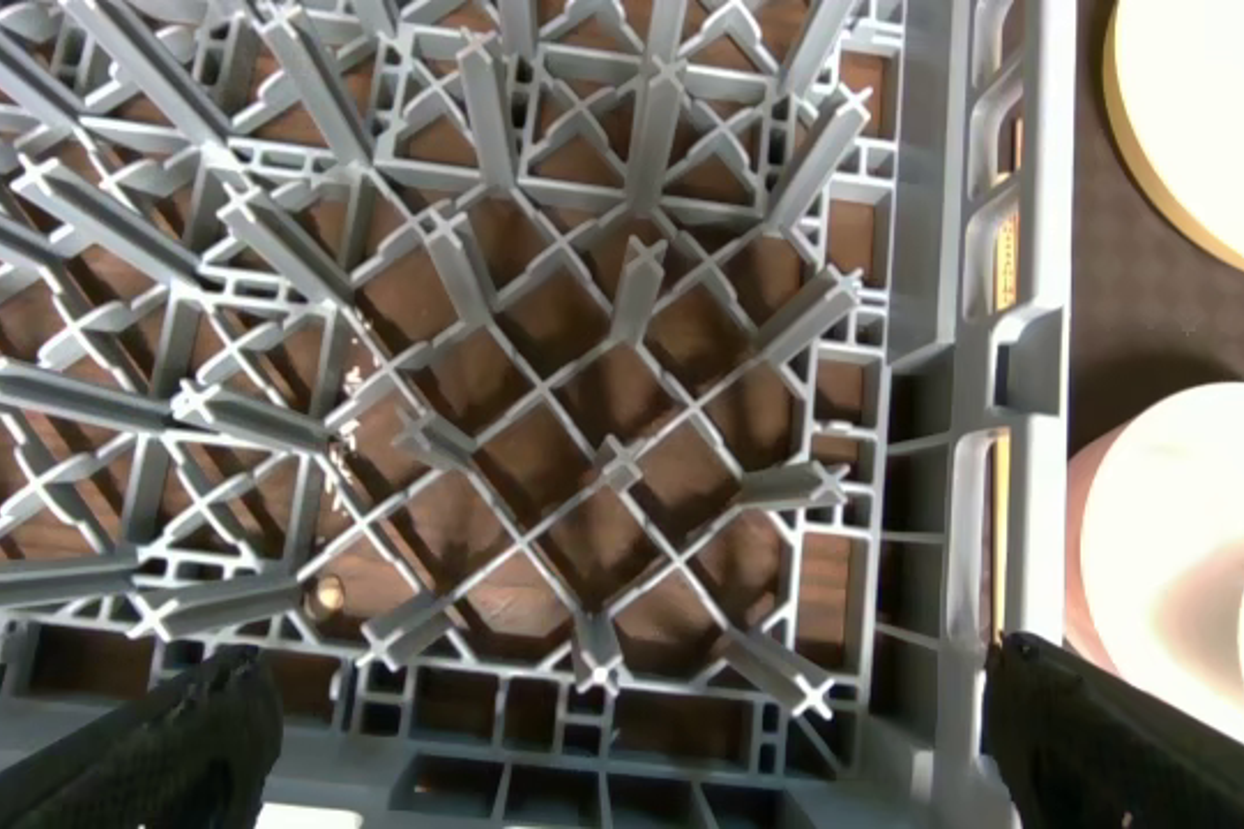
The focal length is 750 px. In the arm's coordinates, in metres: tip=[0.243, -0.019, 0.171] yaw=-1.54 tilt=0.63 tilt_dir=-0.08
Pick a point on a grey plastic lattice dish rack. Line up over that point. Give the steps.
Grey plastic lattice dish rack: at (217, 265)
Spot straight below the gripper: (577, 591)
Error right in the picture ≈ -0.132 m
Error up in the picture ≈ 0.113 m
Picture right, in the arm's axes = (cos(yaw), sin(yaw)) = (cos(-1.54), sin(-1.54)) = (0.031, -1.000)
Picture up, in the arm's axes = (-sin(yaw), cos(yaw)) = (1.000, 0.031)
Move = error right * picture right + error up * picture up = -0.132 * (0.031, -1.000) + 0.113 * (1.000, 0.031) = (0.109, 0.136) m
Target = tip + move = (0.243, -0.019) + (0.109, 0.136) = (0.352, 0.117) m
Distance to move = sqrt(0.109^2 + 0.136^2) = 0.174 m
Already lined up (within 0.02 m)? 0.174 >= 0.02, so no
